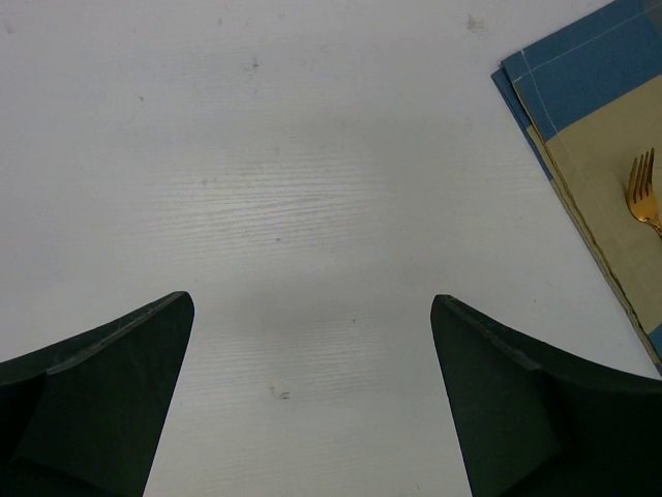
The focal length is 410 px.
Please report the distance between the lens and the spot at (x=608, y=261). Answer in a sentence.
From where the picture was taken, the spot at (x=608, y=261) is about 35.5 cm away.
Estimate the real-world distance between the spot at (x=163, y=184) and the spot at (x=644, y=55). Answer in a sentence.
In the real scene, the spot at (x=163, y=184) and the spot at (x=644, y=55) are separated by 43.2 cm, point to point.
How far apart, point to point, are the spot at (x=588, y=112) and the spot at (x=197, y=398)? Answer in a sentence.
The estimated distance from the spot at (x=197, y=398) to the spot at (x=588, y=112) is 41.5 cm.
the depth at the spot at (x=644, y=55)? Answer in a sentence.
From the lens, the spot at (x=644, y=55) is about 35.6 cm away.
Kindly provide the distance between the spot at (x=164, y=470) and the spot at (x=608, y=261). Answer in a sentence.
From the spot at (x=164, y=470) to the spot at (x=608, y=261) it is 41.9 cm.
